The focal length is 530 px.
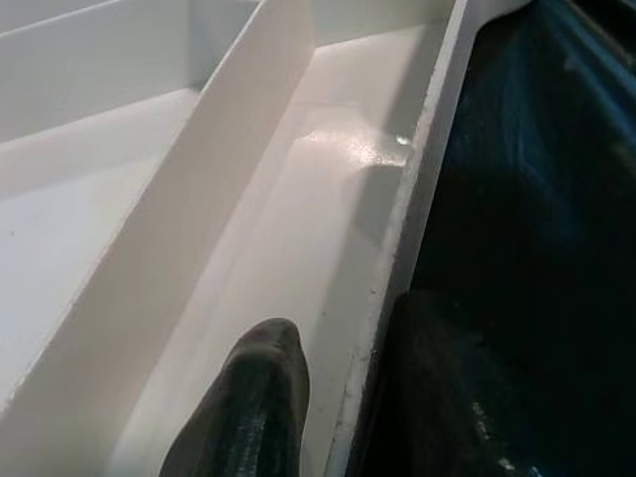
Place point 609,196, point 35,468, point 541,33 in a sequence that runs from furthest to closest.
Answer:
point 541,33
point 609,196
point 35,468

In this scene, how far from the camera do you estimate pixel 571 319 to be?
0.378 feet

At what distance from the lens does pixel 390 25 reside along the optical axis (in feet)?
0.665

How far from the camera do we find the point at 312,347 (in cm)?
12.3

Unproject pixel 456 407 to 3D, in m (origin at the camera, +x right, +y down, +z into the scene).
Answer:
(0.017, 0.021, 0.065)

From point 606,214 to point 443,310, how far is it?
0.234 ft

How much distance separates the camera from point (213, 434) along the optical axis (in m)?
0.064

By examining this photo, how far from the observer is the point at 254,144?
16.9 centimetres

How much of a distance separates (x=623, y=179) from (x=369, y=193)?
6.4cm

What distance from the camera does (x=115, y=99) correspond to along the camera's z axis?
0.716ft

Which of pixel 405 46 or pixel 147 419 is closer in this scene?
pixel 147 419

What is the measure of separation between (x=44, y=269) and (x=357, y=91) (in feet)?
0.398

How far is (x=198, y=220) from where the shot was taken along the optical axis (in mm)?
145

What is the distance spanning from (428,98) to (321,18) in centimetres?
9.9

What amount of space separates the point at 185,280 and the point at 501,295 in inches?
3.09

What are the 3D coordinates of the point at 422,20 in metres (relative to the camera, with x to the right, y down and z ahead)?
(0.038, -0.079, 0.200)

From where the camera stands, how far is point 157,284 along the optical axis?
12.9cm

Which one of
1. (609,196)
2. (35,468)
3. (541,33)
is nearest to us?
(35,468)

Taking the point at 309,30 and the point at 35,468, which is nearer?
the point at 35,468

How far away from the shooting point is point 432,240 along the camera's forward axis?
0.446 ft

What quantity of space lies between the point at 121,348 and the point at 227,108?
2.97 inches

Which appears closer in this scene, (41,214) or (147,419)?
(147,419)

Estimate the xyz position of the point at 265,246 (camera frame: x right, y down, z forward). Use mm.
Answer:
(-15, 2, 148)
